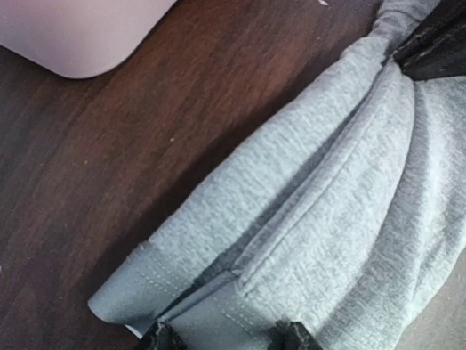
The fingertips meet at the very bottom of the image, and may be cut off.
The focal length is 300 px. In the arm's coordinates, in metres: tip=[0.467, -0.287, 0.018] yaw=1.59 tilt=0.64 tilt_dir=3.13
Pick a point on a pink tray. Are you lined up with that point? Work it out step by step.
Pink tray: at (76, 17)
Spot straight below the gripper: (226, 338)
Offset right in the image: about -0.047 m
Offset up in the image: about 0.096 m
Image right, in the arm's axes = (cos(yaw), sin(yaw)) = (cos(1.59), sin(1.59)) = (-0.019, 1.000)
Image up, in the arm's axes = (-sin(yaw), cos(yaw)) = (-1.000, -0.019)
Move = offset right * image right + offset up * image up = -0.047 * (-0.019, 1.000) + 0.096 * (-1.000, -0.019) = (-0.095, -0.049) m
Goal = tip + move = (0.467, -0.287) + (-0.095, -0.049) = (0.372, -0.336) m
Length of the move = sqrt((-0.095)^2 + (-0.049)^2) = 0.107 m
Lined up (within 0.02 m)? 0.107 >= 0.02, so no
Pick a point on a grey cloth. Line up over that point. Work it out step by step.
Grey cloth: at (338, 218)
Spot straight below the gripper: (226, 338)
Offset right in the image: about 0.038 m
Offset up in the image: about 0.040 m
Image right, in the arm's axes = (cos(yaw), sin(yaw)) = (cos(1.59), sin(1.59)) = (-0.019, 1.000)
Image up, in the arm's axes = (-sin(yaw), cos(yaw)) = (-1.000, -0.019)
Move = offset right * image right + offset up * image up = 0.038 * (-0.019, 1.000) + 0.040 * (-1.000, -0.019) = (-0.041, 0.037) m
Goal = tip + move = (0.467, -0.287) + (-0.041, 0.037) = (0.426, -0.250) m
Length of the move = sqrt((-0.041)^2 + 0.037^2) = 0.055 m
Lined up before the move (within 0.02 m)? 0.055 >= 0.02, so no
